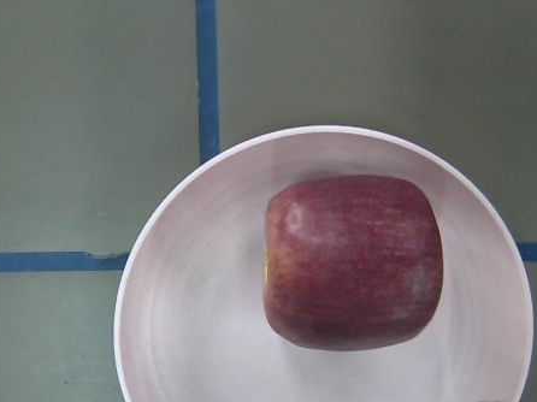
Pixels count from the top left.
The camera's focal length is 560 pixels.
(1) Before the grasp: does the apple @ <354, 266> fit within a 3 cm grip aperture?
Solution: nope
